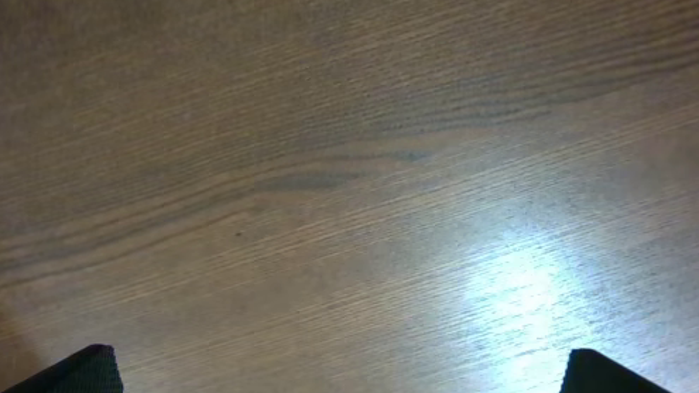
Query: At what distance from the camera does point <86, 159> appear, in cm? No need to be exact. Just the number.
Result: 25
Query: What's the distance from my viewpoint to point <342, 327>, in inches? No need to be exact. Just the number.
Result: 11
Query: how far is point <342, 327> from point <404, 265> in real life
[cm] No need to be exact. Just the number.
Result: 6
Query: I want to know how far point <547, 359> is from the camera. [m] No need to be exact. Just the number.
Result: 0.31
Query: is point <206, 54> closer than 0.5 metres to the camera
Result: yes
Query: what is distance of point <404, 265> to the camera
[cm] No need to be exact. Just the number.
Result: 28
